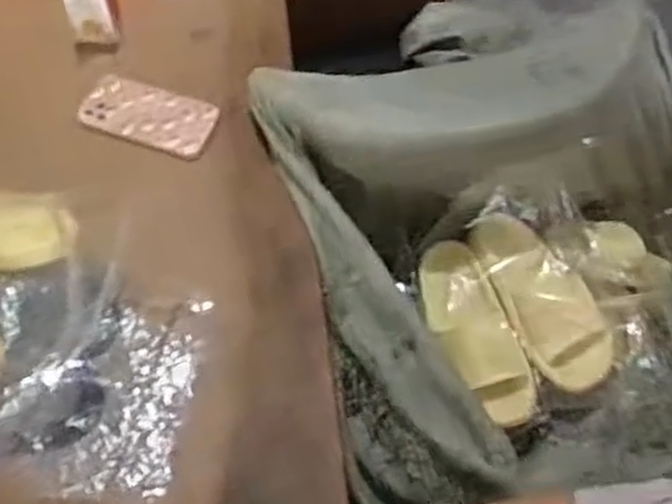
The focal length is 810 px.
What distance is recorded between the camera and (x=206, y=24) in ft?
3.411

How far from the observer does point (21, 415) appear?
0.655 metres

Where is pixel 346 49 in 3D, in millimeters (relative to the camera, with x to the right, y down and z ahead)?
(19, -352, 1410)

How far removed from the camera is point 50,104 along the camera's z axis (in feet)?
3.504

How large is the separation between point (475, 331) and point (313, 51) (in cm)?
70.2

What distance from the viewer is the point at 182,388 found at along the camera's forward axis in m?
0.824

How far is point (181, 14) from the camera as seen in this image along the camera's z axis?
1042 millimetres

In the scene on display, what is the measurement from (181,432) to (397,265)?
351mm

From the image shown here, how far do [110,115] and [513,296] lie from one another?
1.695 feet

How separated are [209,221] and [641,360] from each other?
50.1cm

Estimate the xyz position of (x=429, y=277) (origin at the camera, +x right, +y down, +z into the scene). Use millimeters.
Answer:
(116, 31, 1005)

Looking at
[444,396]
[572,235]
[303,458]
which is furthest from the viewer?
[572,235]

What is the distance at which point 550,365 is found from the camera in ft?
2.999

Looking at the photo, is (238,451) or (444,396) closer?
(238,451)

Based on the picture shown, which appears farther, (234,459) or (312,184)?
(312,184)

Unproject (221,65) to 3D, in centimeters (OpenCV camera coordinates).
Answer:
(-14.7, -24.0, 104.7)

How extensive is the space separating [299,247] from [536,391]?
1.023 ft

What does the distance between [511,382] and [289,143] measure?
365mm

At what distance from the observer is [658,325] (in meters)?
0.973

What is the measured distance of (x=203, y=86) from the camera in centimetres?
105.6

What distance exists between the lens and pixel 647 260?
3.255 feet

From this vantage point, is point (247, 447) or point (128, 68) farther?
point (128, 68)

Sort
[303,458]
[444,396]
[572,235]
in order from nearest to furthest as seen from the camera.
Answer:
[303,458], [444,396], [572,235]
